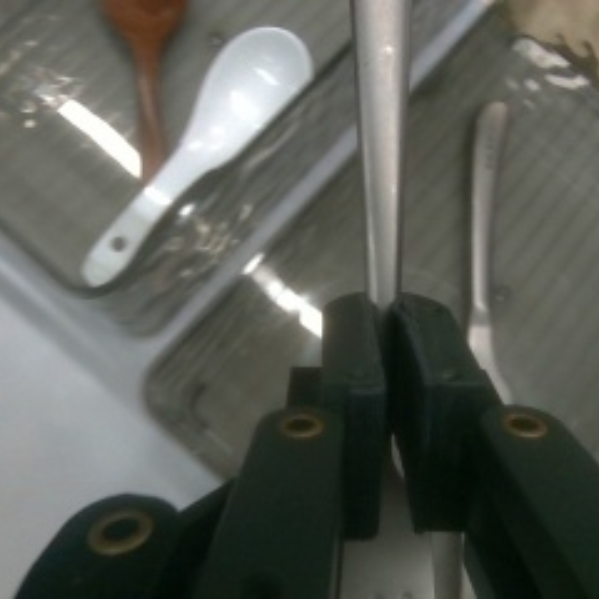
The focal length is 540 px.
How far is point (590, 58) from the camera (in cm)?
27.5
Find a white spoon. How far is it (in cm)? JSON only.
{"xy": [258, 73], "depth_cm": 23.5}
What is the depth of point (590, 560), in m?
0.05
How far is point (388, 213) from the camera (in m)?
0.09
